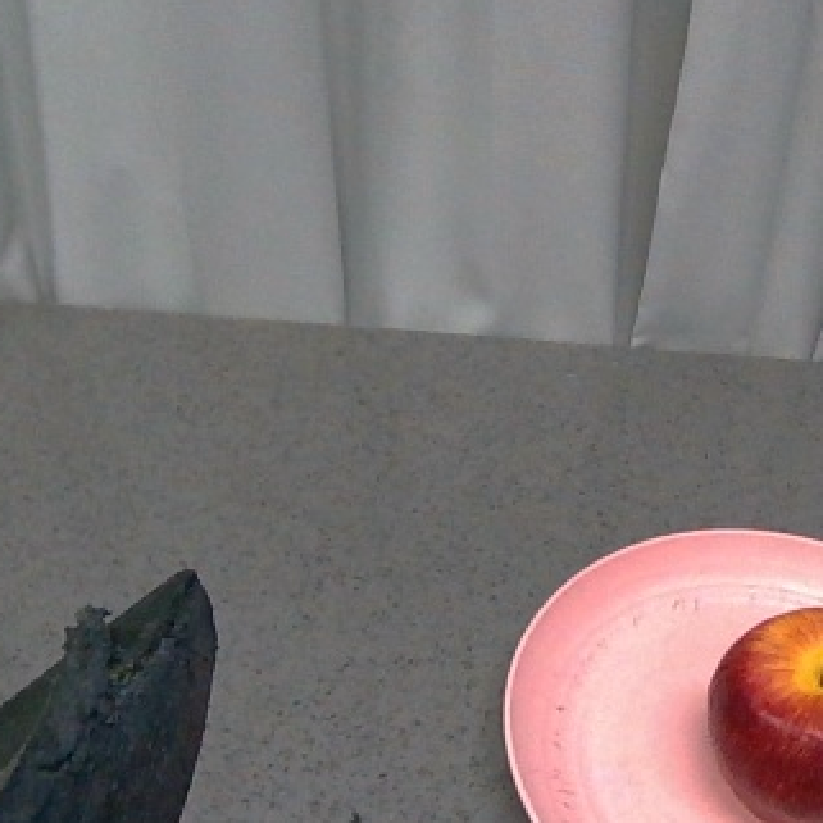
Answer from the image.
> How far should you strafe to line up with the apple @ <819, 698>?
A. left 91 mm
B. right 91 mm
B
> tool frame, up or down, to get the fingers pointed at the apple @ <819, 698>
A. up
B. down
B
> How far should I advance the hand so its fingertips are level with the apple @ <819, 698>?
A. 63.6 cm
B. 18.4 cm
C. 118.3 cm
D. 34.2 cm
B
